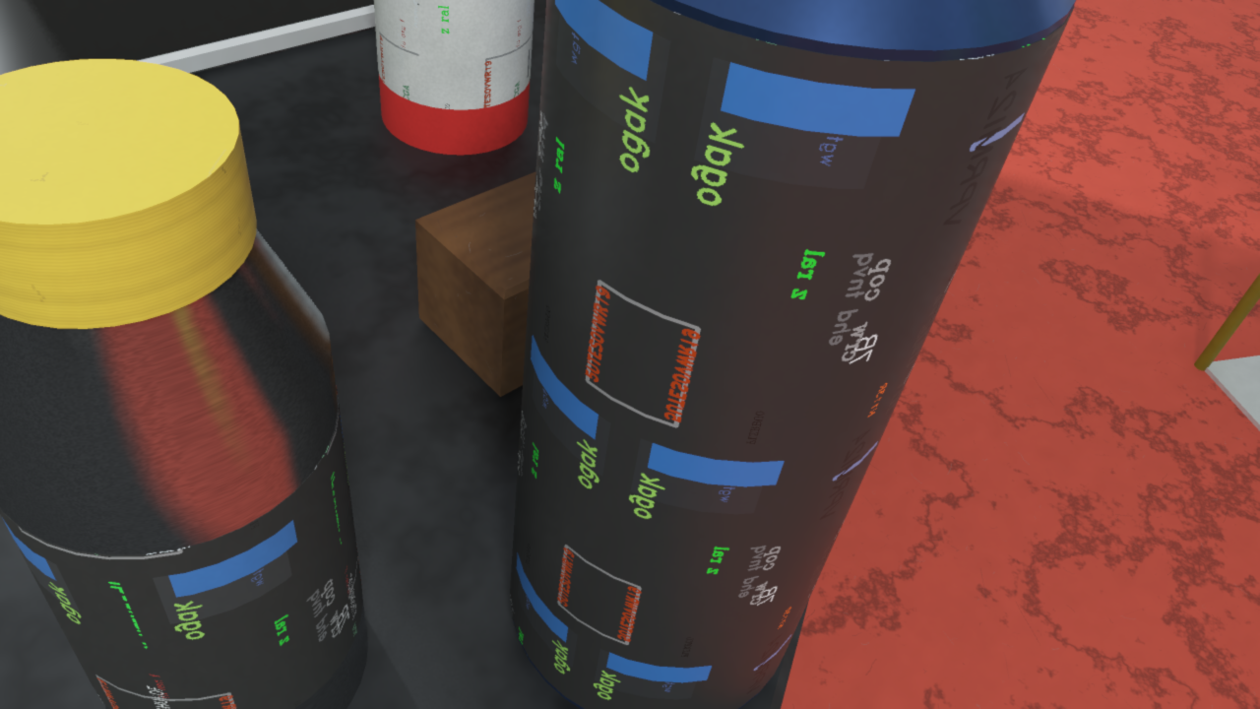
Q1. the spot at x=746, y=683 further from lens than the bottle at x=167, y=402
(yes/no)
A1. Yes.

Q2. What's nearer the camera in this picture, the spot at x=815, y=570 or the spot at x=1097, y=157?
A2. spot at x=815, y=570

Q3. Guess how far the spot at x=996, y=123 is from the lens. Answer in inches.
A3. 3.7

